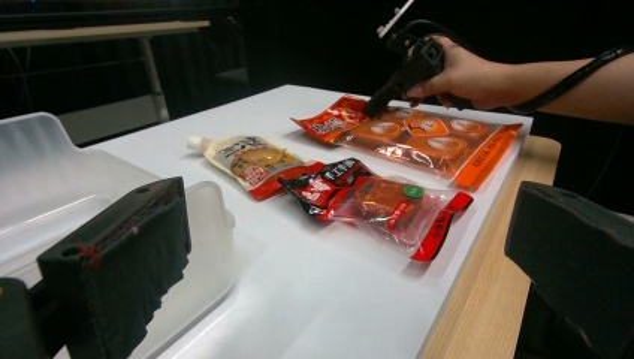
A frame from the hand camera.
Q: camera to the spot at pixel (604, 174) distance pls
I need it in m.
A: 0.966 meters.
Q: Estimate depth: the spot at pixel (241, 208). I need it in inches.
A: 12.2 inches.
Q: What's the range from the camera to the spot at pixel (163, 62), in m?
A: 2.191 meters.
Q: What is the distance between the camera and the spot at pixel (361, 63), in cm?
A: 128.2 centimeters.
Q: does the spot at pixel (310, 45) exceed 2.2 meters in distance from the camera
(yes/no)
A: No.
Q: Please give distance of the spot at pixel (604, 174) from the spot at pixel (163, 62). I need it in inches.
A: 94.3 inches.
